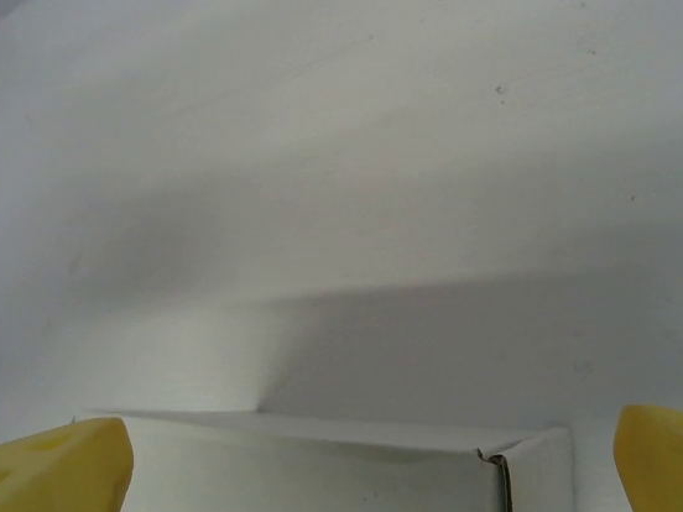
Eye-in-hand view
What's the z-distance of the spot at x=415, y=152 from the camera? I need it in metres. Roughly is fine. I'd estimate 0.25 metres.
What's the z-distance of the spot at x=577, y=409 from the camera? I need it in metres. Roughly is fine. I'd estimate 0.18 metres.
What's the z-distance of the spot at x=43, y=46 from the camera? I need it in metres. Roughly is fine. I'd estimate 0.53 metres.
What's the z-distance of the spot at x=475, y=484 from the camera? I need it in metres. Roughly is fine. I'd estimate 0.10 metres.
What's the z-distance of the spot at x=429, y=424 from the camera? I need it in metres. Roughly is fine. I'd estimate 0.21 metres.
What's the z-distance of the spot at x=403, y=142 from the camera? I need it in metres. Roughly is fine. I'd estimate 0.25 metres.
